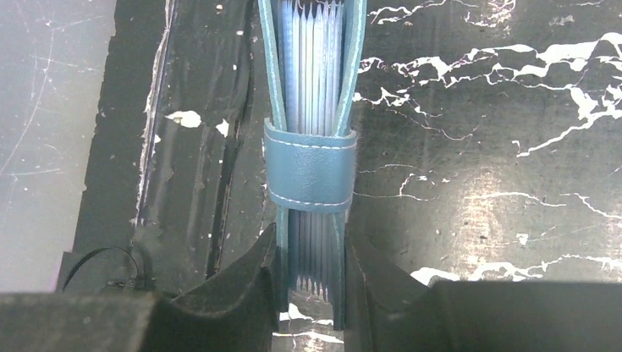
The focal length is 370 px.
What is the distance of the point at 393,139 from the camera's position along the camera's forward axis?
0.236 m

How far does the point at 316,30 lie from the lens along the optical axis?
0.347 feet

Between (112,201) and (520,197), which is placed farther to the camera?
(112,201)

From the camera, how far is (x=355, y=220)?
23.6cm

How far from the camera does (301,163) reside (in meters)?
0.100

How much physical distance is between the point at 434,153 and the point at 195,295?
18.7 centimetres

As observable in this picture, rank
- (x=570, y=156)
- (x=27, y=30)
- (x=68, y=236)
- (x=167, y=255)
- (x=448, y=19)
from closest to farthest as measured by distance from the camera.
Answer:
(x=570, y=156), (x=448, y=19), (x=167, y=255), (x=68, y=236), (x=27, y=30)

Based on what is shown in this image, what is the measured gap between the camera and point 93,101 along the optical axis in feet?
0.997

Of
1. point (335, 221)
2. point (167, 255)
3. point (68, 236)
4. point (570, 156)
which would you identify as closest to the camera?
point (335, 221)

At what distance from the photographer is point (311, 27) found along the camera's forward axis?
0.106m

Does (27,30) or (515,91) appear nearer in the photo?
(515,91)

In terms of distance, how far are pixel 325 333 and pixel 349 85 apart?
178 mm

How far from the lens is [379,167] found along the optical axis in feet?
0.775

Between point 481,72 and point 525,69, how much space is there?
0.084 ft

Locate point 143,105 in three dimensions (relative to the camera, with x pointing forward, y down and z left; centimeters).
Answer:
(29.0, -5.5, 13.1)

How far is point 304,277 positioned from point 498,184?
0.501 feet

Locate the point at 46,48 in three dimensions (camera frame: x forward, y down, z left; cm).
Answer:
(32.7, -11.2, 23.3)

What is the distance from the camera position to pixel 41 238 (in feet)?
0.986

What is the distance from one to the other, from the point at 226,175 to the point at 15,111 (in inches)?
8.46

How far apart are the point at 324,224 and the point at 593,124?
0.628 feet

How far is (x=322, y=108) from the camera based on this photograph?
0.351ft

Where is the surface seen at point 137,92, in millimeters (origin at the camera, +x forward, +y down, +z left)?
(293, -66, 137)
